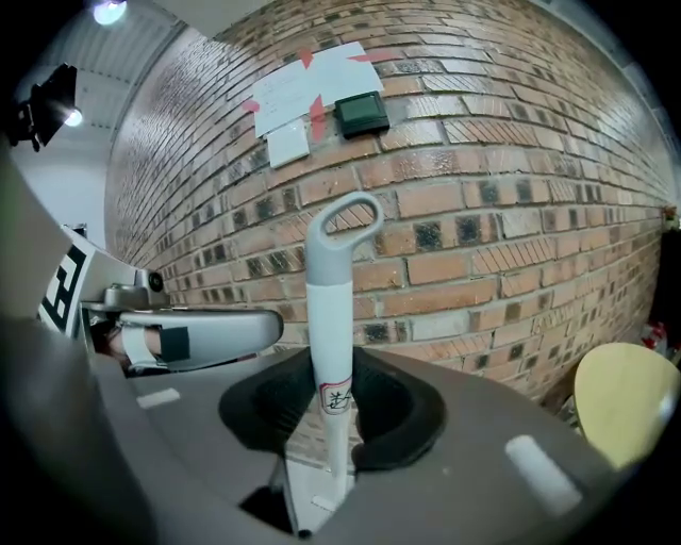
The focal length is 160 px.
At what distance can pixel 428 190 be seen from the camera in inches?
9.38

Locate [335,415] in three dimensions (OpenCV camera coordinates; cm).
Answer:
(-0.3, 10.4, 9.1)

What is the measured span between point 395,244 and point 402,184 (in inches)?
4.13

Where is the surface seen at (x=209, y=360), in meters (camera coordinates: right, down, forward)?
(-0.078, 0.054, 0.072)

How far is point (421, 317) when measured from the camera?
28.6 cm

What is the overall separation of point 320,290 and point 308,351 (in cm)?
4.5

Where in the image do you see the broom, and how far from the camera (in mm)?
(331, 310), 76 mm

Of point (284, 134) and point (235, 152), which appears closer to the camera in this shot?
point (284, 134)

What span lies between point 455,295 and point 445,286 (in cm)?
2.9

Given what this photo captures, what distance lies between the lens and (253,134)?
290mm

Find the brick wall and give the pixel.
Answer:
(500, 203)

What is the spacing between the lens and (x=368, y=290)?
0.987 feet

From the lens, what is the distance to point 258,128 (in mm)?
280

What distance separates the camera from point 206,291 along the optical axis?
431 mm

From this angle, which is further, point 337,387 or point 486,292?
point 486,292

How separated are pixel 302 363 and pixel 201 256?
53.3 cm

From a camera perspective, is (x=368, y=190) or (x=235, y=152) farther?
(x=235, y=152)

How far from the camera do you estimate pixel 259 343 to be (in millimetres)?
92

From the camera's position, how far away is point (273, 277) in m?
0.347
